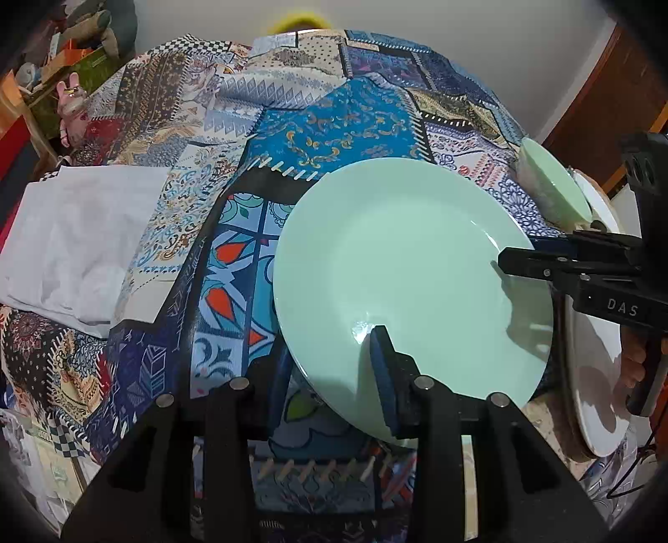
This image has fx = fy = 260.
1. Which has the larger depth value, the spot at column 408, row 192 or the spot at column 123, row 178?
spot at column 123, row 178
2. Which has the larger depth value, the spot at column 316, row 225 or the spot at column 392, row 179?
spot at column 392, row 179
3. Which has the larger depth value, the spot at column 375, row 409 or the spot at column 161, row 118?
spot at column 161, row 118
4. The spot at column 481, row 120 — depth? In millimeters, please. No need to be exact. Leave out the unit.
388
5. Distance, the spot at column 316, row 225 to the spot at column 375, row 409? In millimeters, please. No need to be exact. Leave out the unit.
98
